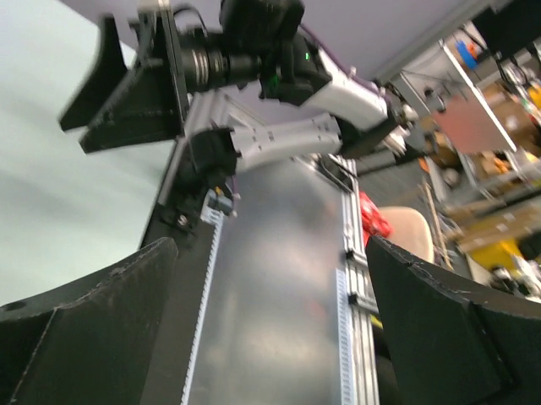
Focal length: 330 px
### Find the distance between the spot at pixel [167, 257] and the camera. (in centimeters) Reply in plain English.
Roughly 14.0 centimetres.

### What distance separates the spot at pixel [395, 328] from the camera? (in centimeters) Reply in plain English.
About 11.5 centimetres.

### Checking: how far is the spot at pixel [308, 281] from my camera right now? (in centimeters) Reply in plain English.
The spot at pixel [308, 281] sits about 74.7 centimetres away.

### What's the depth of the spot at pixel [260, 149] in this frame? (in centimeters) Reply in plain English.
The spot at pixel [260, 149] sits about 55.2 centimetres away.

